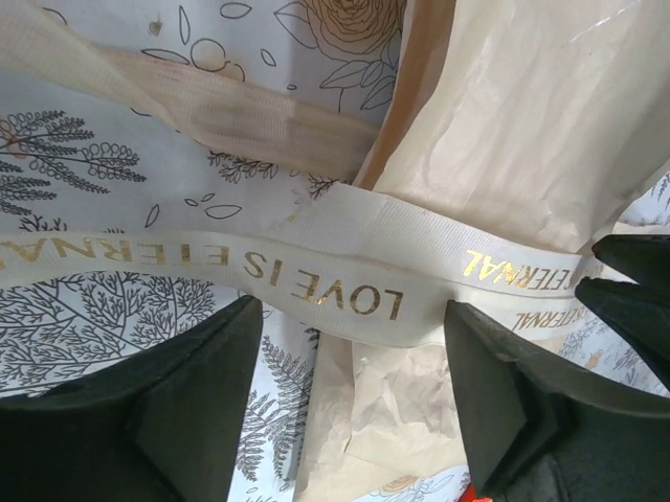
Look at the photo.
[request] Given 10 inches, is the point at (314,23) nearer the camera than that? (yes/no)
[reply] Yes
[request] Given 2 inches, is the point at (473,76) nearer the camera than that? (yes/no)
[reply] No
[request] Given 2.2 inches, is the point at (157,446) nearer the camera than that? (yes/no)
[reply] No
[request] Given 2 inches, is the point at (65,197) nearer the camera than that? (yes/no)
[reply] No
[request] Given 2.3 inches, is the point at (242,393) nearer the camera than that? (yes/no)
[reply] No
